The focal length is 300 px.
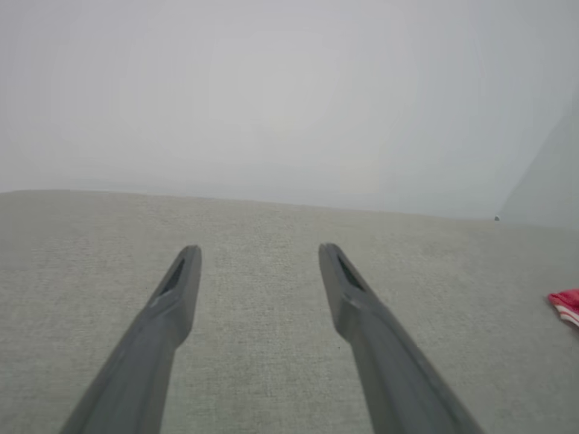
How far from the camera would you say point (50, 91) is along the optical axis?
0.40 meters

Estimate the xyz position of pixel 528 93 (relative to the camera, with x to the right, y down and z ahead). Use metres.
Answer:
(0.475, -0.247, 0.611)

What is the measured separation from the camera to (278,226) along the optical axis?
0.35 metres

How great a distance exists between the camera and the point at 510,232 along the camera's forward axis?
1.467ft

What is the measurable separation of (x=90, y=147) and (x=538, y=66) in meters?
0.84

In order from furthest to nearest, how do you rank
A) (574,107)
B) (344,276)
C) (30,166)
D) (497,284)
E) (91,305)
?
(574,107), (30,166), (497,284), (91,305), (344,276)

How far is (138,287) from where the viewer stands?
9.24 inches

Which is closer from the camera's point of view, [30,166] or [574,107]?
[30,166]

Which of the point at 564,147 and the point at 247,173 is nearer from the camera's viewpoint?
the point at 247,173

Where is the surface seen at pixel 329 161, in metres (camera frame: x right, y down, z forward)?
(0.075, -0.109, 0.582)

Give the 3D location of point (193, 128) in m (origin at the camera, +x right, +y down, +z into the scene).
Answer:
(-0.163, -0.150, 0.486)

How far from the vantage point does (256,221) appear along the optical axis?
35.1 cm

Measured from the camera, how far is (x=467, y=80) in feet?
1.83

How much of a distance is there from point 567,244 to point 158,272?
0.56m

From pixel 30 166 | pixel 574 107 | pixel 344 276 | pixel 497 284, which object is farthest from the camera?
pixel 574 107

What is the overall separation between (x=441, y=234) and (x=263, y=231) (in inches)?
9.35

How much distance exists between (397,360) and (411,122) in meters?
0.59

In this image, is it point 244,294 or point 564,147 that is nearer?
point 244,294

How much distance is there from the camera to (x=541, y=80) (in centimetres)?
60.3

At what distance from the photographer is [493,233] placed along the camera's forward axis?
43.5 centimetres

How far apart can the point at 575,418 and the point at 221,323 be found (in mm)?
258

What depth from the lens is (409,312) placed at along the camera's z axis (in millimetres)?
267

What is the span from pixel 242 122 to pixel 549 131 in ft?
2.23
